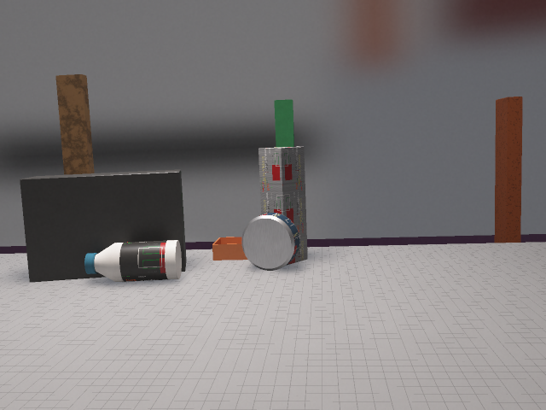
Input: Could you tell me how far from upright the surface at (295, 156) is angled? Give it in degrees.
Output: 0
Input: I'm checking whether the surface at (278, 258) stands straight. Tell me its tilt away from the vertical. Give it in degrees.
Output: 0
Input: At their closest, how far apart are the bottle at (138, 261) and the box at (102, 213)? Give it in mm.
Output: 4
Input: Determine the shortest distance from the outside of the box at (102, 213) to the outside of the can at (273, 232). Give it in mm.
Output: 89
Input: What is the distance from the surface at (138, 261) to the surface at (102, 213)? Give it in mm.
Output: 105
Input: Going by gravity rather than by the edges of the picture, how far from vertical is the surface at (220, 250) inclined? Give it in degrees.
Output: 0
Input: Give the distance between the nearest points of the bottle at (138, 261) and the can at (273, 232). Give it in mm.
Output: 92
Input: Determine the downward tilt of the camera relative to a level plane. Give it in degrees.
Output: 7
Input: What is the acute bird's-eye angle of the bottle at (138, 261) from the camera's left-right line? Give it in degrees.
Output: 2
